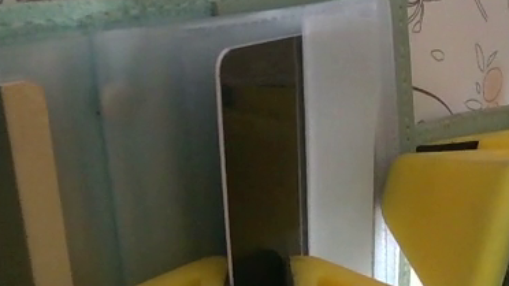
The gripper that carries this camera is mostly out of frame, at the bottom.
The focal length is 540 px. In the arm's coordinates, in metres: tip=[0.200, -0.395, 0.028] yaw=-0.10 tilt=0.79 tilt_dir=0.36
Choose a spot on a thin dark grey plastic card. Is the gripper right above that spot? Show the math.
Thin dark grey plastic card: pixel (262, 141)
Spot straight below the gripper: (259, 282)
Error right in the picture ≈ 0.000 m
Error up in the picture ≈ 0.025 m
Picture right, in the arm's axes = (cos(yaw), sin(yaw)) = (cos(-0.10), sin(-0.10)) = (0.995, -0.100)
Picture up, in the arm's axes = (-sin(yaw), cos(yaw)) = (0.100, 0.995)
Move = error right × picture right + error up × picture up = 0.000 × (0.995, -0.100) + 0.025 × (0.100, 0.995) = (0.003, 0.025) m
New position = tip + move = (0.200, -0.395) + (0.003, 0.025) = (0.203, -0.370) m
Distance to move = √(0.003² + 0.025²) = 0.025 m
Lined up (within 0.02 m)? 0.025 ≥ 0.02, so no
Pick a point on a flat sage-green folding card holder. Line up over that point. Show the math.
Flat sage-green folding card holder: pixel (149, 11)
Spot straight below the gripper: (259, 282)
Error right in the picture ≈ -0.014 m
Error up in the picture ≈ 0.048 m
Picture right, in the arm's axes = (cos(yaw), sin(yaw)) = (cos(-0.10), sin(-0.10)) = (0.995, -0.100)
Picture up, in the arm's axes = (-sin(yaw), cos(yaw)) = (0.100, 0.995)
Move = error right × picture right + error up × picture up = -0.014 × (0.995, -0.100) + 0.048 × (0.100, 0.995) = (-0.009, 0.049) m
New position = tip + move = (0.200, -0.395) + (-0.009, 0.049) = (0.191, -0.346) m
Distance to move = √((-0.009)² + 0.049²) = 0.050 m
Lined up already (within 0.02 m)? 0.050 ≥ 0.02, so no
